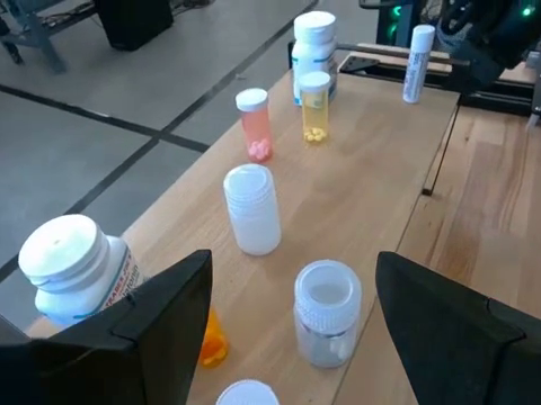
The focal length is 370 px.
### Seen from the camera, which is farther off, pixel column 30, row 37 or pixel column 161, row 357?
A) pixel column 30, row 37 B) pixel column 161, row 357
A

### So how far is pixel column 289, row 21 from pixel column 99, row 216?
A) 18.9ft B) 8.1ft C) 12.4ft
B

### Distance of pixel column 197, row 209 from the lens?
A) 1.0ft B) 0.5ft
A

### Depth comparison between pixel column 129, row 176 and pixel column 289, row 21: which is farther?
A) pixel column 289, row 21 B) pixel column 129, row 176
A

### Depth-wise, pixel column 59, row 45 or pixel column 99, row 216: which comes first?
A) pixel column 99, row 216 B) pixel column 59, row 45
A

